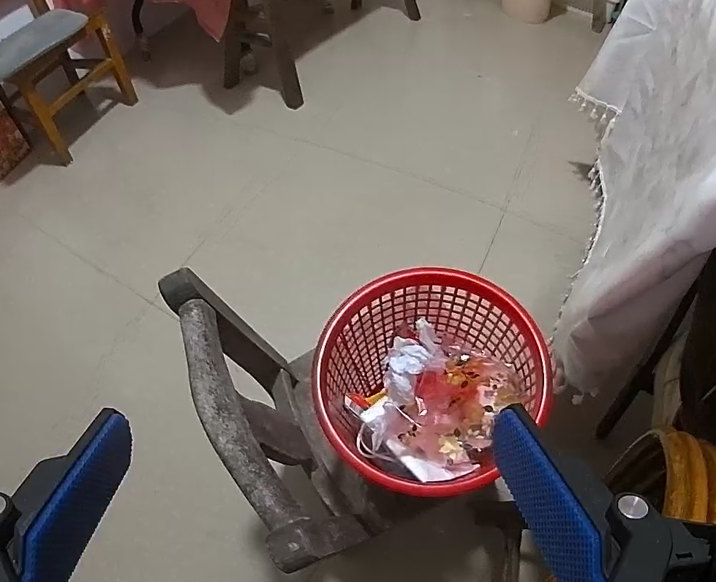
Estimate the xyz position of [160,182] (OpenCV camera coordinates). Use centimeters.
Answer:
(-53.6, -29.8, 112.6)

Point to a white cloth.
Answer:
(713,108)

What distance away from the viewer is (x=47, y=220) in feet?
3.559

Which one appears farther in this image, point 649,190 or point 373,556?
point 373,556

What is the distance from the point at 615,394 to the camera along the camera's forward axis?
76.0 centimetres

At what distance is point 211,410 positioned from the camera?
0.924ft

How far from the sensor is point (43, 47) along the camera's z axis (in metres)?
0.911

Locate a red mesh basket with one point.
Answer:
[371, 329]

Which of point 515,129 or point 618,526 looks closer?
point 618,526

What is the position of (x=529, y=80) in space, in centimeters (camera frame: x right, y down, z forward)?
(59.4, -69.9, 132.5)

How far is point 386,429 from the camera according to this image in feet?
1.188

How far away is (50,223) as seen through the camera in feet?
3.544

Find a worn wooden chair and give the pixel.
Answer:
[224, 402]

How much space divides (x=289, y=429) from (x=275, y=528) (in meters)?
0.164

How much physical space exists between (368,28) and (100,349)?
4.852 feet

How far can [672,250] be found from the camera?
8.36 inches

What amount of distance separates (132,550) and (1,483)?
0.369 meters

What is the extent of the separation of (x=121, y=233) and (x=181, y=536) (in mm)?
758

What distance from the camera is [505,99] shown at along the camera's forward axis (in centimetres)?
126.1
